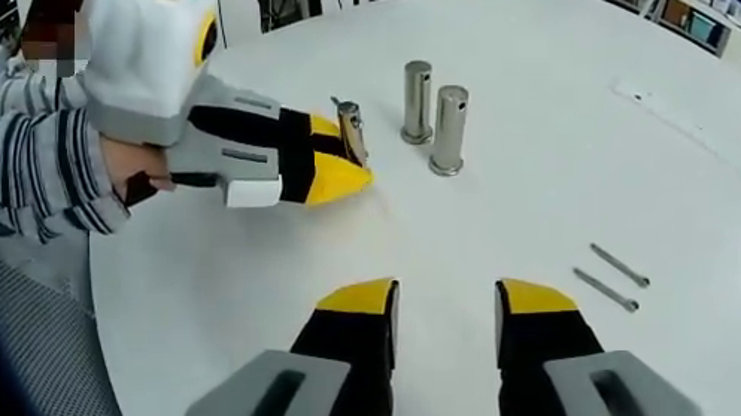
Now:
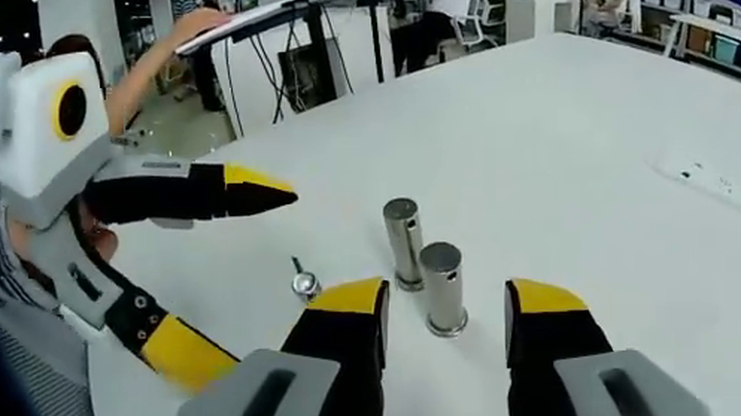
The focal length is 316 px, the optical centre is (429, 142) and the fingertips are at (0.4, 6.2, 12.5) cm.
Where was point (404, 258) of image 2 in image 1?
[415, 112]
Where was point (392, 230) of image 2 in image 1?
[409, 85]
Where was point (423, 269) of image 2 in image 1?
[432, 119]
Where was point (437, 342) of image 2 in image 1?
[437, 179]
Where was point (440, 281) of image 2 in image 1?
[449, 111]
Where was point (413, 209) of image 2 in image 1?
[428, 68]
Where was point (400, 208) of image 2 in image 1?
[417, 67]
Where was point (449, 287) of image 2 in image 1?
[454, 125]
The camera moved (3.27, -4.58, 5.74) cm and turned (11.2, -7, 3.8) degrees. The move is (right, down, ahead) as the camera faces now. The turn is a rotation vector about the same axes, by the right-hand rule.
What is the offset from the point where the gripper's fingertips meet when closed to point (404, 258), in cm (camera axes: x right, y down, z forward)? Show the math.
In image 1: (415, 112)
Lens distortion: too large to triangulate
Estimated depth ≈ 17.9 cm
Right of the camera ≈ -1.4 cm
Down from the camera ≈ 6.9 cm
From the fingertips = (right, down, depth) − fingertips = (-1.4, 6.9, 17.9) − (0.4, 6.2, 12.5) = (-1.8, 0.7, 5.4) cm
Between the fingers? no
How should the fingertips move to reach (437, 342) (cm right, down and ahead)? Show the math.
In image 1: (437, 179)
Lens distortion: too large to triangulate
Estimated depth ≈ 15.7 cm
Right of the camera ≈ 0.5 cm
Down from the camera ≈ 11.6 cm
From the fingertips = (right, down, depth) − fingertips = (0.5, 11.6, 15.7) − (0.4, 6.2, 12.5) = (0.1, 5.4, 3.2) cm
Between the fingers? no
